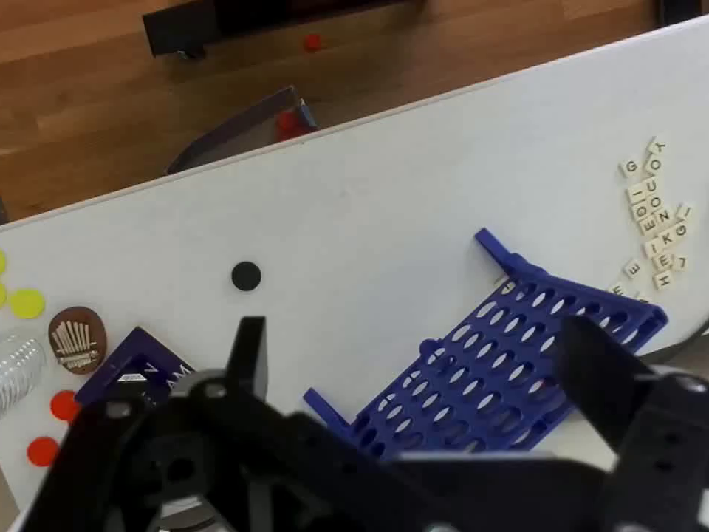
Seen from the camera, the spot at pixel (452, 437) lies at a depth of 17.1 in.
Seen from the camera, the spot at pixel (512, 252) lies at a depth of 23.7 in.
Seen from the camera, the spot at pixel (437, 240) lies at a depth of 24.1 in.
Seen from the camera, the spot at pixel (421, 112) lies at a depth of 23.1 in.
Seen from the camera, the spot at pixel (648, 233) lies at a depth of 25.8 in.
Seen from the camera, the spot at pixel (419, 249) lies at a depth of 24.0 in.
